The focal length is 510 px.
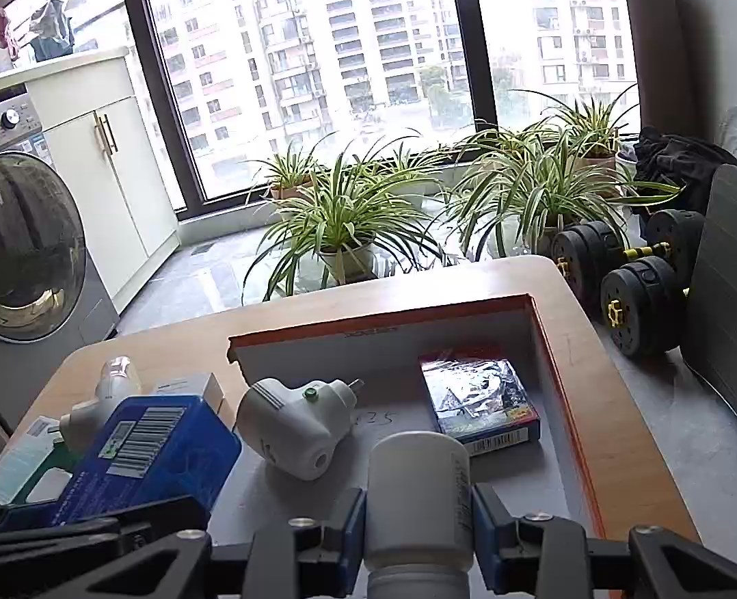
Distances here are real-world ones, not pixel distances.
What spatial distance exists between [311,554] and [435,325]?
10.69 inches

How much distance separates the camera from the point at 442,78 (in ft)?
5.81

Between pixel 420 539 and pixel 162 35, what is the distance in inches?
86.59

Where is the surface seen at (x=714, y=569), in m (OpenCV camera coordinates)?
(0.056, 0.042, 0.059)

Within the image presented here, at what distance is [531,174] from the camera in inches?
44.87

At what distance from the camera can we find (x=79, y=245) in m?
1.29

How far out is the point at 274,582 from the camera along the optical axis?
0.223 ft

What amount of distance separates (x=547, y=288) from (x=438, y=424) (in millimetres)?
203

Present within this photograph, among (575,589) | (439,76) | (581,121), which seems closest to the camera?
(575,589)

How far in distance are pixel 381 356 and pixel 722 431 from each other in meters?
0.66

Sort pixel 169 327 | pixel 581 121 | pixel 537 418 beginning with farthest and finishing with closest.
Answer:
pixel 581 121 → pixel 169 327 → pixel 537 418

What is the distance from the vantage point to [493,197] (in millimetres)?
1108

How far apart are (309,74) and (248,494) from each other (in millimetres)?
1814

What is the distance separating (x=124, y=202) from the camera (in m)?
1.67

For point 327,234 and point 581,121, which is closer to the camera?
point 327,234

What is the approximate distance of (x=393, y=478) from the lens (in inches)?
4.95

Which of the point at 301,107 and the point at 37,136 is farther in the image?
the point at 301,107

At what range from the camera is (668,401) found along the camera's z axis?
2.486 feet

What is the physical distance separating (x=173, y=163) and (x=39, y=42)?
85.0 centimetres

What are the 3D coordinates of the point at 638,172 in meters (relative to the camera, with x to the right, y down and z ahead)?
(0.705, -0.363, 1.200)

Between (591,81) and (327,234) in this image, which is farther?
(591,81)

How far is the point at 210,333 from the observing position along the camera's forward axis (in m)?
0.51

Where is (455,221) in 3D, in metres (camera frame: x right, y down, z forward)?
(0.206, -0.191, 1.210)
